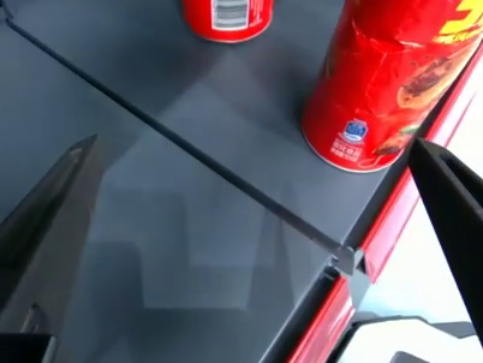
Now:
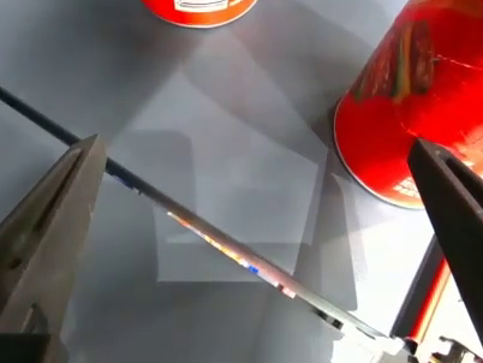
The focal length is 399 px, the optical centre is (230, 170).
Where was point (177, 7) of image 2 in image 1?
[213, 27]
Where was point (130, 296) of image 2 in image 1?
[168, 206]
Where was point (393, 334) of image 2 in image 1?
[346, 245]
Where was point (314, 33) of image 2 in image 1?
[308, 49]
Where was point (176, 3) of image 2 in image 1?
[212, 23]
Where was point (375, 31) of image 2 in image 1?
hidden
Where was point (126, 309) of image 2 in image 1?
[165, 214]
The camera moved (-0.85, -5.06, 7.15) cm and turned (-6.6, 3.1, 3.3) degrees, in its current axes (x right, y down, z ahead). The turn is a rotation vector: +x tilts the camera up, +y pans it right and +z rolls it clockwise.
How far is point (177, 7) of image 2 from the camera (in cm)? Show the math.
Same point in image 1: (213, 27)
Lens distortion: small
Corrected for the turn = (213, 27) rotated by (6.6, -3.1, -3.3) degrees = (180, -26)
Shift in y = -26 - 7 = -33 px
Pixels from centre = -26 - 170 = -196 px
Depth = (focal length * move down - pixels from centre * move ahead) / shift = (399 * (-5.06) - (-196) * 7.15) / (-33) = (-2018.94 - (-1401.4)) / (-33) = -617.54 / (-33) = 18.7 cm
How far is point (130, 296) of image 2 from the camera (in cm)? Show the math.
Same point in image 1: (168, 206)
Lens distortion: small
Corrected for the turn = (168, 206) rotated by (6.6, -3.1, -3.3) degrees = (147, 164)
Shift in y = 164 - 296 = -132 px
Pixels from centre = 164 - 170 = -6 px
Depth = (focal length * move down - pixels from centre * move ahead) / shift = (399 * (-5.06) - (-6) * 7.15) / (-132) = (-2018.94 - (-42.9)) / (-132) = -1976.04 / (-132) = 15.0 cm
